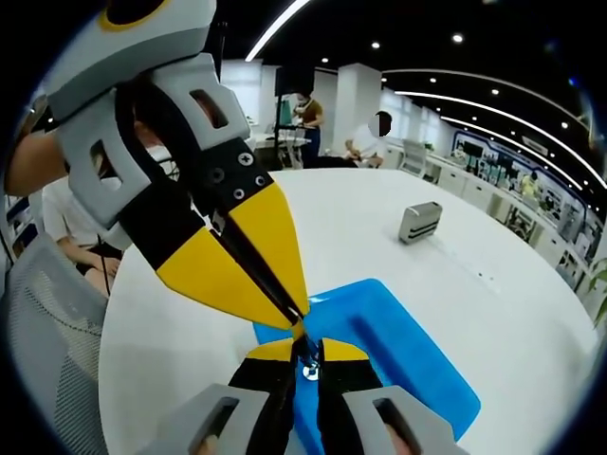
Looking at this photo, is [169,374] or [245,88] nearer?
[169,374]

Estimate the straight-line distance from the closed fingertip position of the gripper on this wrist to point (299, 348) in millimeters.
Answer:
36

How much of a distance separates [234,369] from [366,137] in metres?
2.274

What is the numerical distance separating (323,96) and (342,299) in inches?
193.24

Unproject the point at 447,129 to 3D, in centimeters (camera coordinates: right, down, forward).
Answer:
(447.4, -355.4, 445.2)

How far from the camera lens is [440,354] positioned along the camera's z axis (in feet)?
0.367

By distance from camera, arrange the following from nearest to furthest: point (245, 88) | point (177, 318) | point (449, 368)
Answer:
point (449, 368) < point (177, 318) < point (245, 88)

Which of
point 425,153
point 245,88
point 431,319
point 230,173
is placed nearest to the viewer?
point 230,173

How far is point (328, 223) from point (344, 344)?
31.3 cm

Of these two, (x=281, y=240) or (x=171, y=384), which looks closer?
(x=281, y=240)

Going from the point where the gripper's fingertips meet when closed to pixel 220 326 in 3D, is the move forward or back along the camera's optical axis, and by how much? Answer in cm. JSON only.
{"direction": "forward", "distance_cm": 5.9}

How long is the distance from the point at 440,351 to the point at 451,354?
87mm

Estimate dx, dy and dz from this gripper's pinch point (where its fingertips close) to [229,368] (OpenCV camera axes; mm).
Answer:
(-76, 56, 22)

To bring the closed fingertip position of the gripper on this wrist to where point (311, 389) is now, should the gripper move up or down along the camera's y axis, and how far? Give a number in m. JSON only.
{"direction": "down", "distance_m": 0.065}

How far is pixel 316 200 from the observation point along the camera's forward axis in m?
0.482

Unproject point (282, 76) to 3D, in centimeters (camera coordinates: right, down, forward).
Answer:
(-23.0, -153.9, 139.0)

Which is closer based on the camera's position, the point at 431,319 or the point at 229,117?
the point at 229,117

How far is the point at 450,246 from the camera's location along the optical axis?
0.350 metres

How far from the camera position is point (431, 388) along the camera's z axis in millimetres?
110

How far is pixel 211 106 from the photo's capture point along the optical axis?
0.062 m

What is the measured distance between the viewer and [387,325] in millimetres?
167

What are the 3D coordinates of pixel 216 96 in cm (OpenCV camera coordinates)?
(-3.8, -6.1, 6.1)

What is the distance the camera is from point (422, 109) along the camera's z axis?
420.9 centimetres

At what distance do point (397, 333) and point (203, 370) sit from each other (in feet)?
0.603

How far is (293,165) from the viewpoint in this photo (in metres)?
2.252

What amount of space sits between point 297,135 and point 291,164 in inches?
14.61

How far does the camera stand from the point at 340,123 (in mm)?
3510
